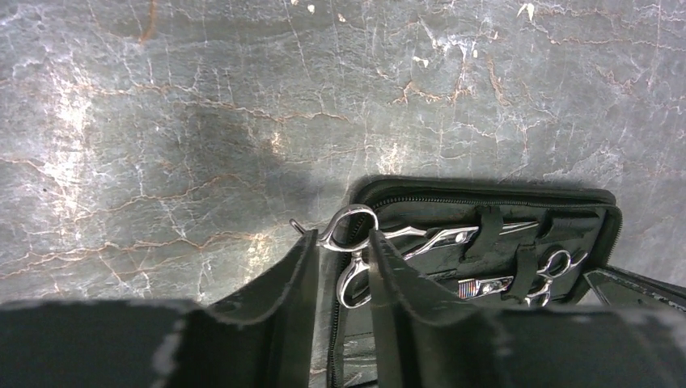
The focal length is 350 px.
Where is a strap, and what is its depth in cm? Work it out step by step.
Position in the image: (489, 212)
Edge pixels: (477, 260), (492, 206)
Span in the image = sqrt((492 - 477)**2 + (260 - 206)**2) = 56 px
Actual span ~ 3.5 cm
Depth = focal length * actual span / span in the image = 350 * 3.5 / 56 = 21.9 cm
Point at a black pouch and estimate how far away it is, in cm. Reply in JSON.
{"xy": [578, 214], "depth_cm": 24.1}
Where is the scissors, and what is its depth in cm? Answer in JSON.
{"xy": [472, 287], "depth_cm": 21.5}
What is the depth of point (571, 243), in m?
0.25
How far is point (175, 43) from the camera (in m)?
0.12
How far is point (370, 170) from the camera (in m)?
0.17
